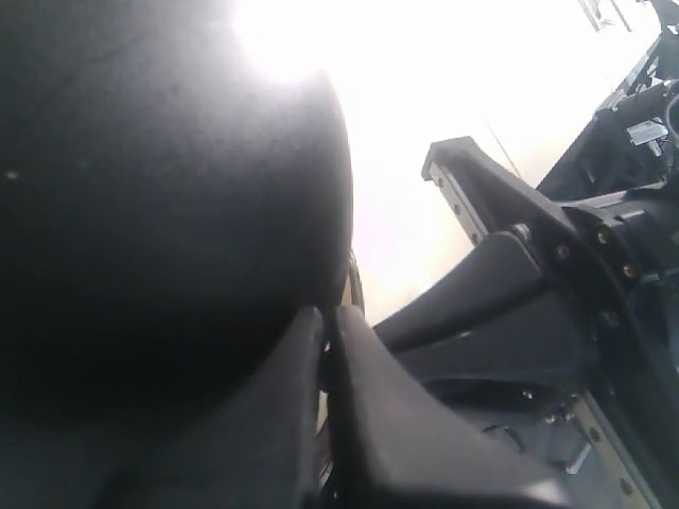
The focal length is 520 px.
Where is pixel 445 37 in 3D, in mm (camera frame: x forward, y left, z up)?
(820, -168, 301)

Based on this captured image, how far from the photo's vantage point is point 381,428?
6.8cm

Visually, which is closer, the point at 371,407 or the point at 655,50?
the point at 371,407

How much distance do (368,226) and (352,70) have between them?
0.703 feet

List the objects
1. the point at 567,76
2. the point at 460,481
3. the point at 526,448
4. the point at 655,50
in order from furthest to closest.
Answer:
the point at 655,50 > the point at 567,76 > the point at 526,448 > the point at 460,481

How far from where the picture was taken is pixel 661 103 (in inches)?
37.87

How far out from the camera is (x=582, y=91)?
3.325 feet

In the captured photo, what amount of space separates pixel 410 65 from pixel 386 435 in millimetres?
743

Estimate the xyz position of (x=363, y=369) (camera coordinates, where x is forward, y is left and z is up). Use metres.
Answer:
(0.088, -0.004, -0.023)

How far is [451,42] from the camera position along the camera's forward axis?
2.703 ft

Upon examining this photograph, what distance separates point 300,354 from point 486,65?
2.819 ft

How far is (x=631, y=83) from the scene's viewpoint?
1156 mm

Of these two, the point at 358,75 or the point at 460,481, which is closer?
the point at 460,481

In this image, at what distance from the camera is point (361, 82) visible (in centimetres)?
69.1

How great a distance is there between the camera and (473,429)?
2.78 inches

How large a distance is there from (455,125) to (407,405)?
2.422ft

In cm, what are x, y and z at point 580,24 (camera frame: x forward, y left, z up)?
(108.6, -50.0, 42.3)

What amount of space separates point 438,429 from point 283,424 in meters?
0.020

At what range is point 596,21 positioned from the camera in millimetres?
1128

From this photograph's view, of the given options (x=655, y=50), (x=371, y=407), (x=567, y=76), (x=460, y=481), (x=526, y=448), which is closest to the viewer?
(x=460, y=481)

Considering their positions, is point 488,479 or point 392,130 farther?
point 392,130

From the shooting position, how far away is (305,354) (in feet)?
0.303

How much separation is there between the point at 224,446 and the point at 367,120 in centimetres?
64.1
